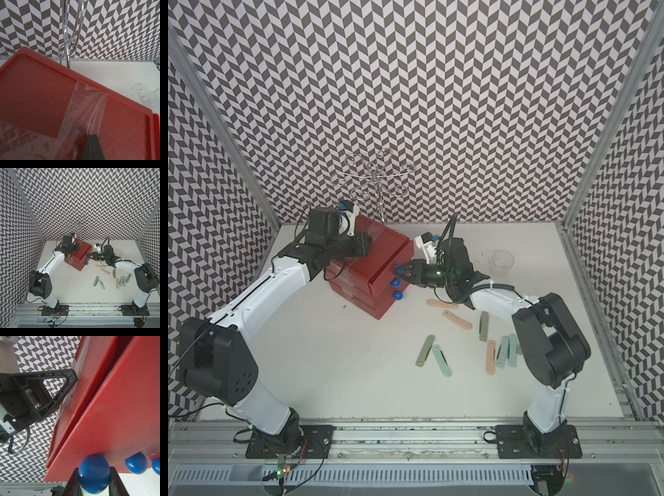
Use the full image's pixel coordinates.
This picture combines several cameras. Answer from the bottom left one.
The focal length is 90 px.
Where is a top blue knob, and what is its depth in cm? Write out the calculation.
Position in the image: (94, 474)
Opposite edges: (78, 474), (110, 473)
Span in the image = √((110 − 78)² + (474 − 473)²) = 32 px
Real span ≈ 2.8 cm
Depth = focal length × real span / span in the image = 90 × 2.8 / 32 = 7.9 cm
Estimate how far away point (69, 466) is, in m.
0.11
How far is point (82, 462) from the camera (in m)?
0.09
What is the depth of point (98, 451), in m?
0.09
